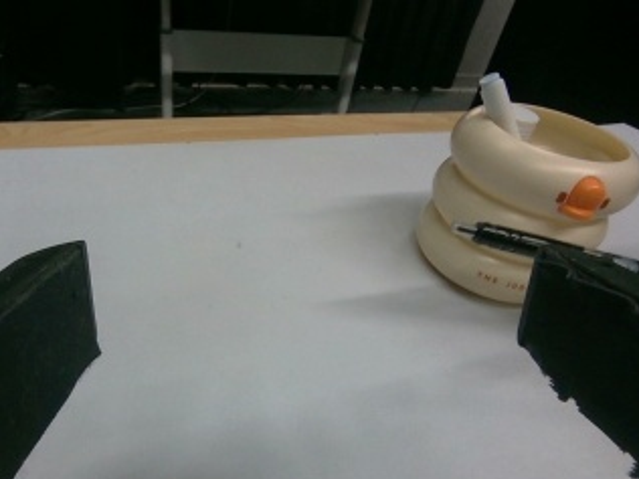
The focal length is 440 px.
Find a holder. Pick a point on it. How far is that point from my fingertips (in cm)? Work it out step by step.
Where the fingertips would meet: pixel (302, 272), depth ≈ 11.4 cm
Holder: pixel (534, 203), depth ≈ 22.8 cm
Ahead = object depth - fingertip depth = 22.8 - 11.4 = 11.4 cm
Right of the fingertips ≈ 13.1 cm
Down from the fingertips ≈ -2.9 cm
Total distance = √(ahead² + right² + down²) = √(11.4² + 13.1² + (-2.9)²) = 17.6 cm
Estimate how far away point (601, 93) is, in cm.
107.5
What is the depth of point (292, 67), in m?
1.755
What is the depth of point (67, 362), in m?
0.078
